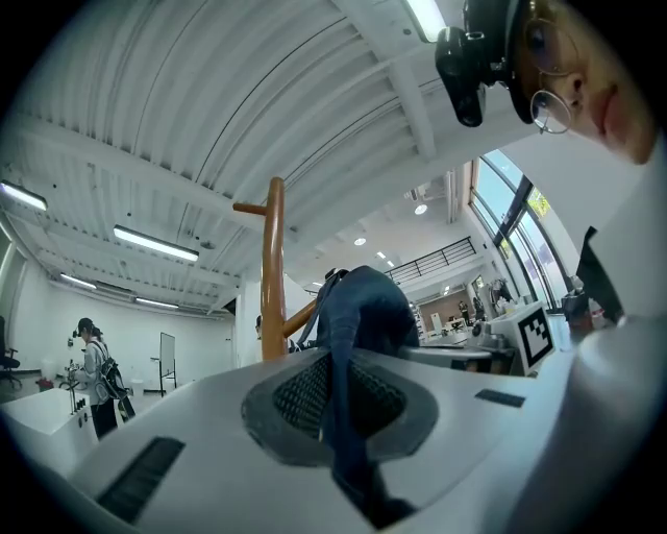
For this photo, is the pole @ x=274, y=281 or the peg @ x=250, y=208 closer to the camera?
the pole

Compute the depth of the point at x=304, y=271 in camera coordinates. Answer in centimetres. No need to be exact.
~926 cm

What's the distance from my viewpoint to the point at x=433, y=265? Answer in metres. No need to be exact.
~6.98 m

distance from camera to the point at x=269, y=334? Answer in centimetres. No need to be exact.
~17 cm

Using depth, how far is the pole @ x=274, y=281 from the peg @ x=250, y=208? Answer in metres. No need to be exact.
~0.18 m

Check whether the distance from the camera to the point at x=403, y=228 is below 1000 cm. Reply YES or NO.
YES

